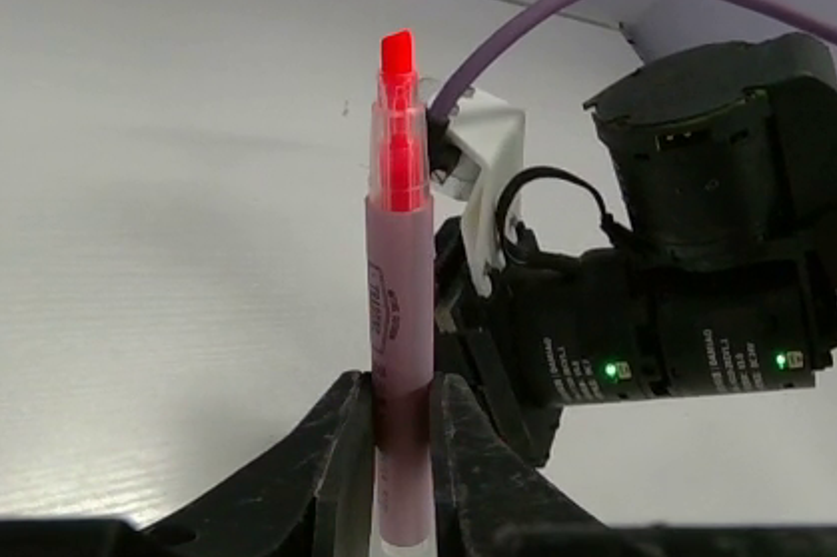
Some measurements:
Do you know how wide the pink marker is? 1.0 centimetres.
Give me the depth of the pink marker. 12.4 centimetres.
